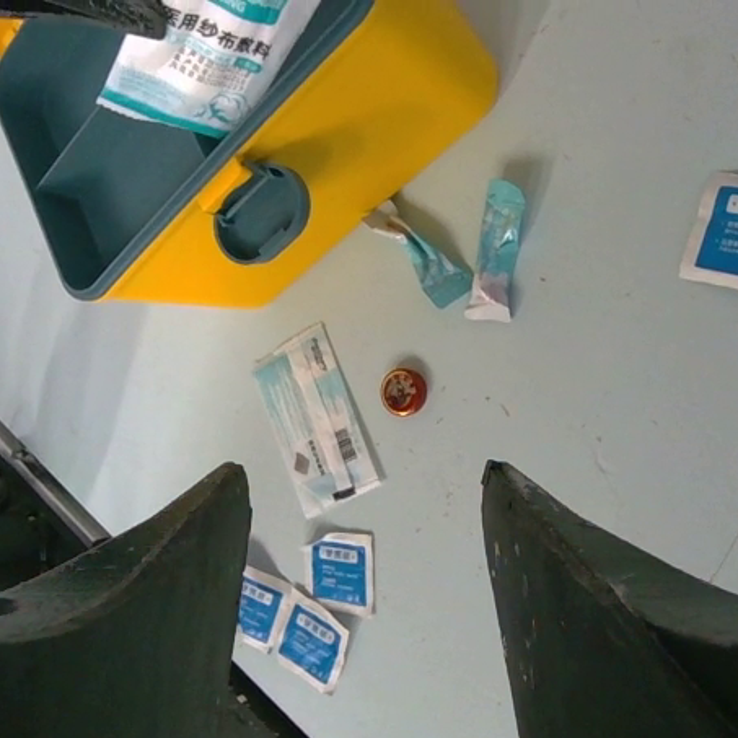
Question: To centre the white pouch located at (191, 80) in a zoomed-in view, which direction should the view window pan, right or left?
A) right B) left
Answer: B

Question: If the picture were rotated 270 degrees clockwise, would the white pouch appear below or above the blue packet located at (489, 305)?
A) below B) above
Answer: A

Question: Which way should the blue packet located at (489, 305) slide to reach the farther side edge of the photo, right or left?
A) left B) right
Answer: A

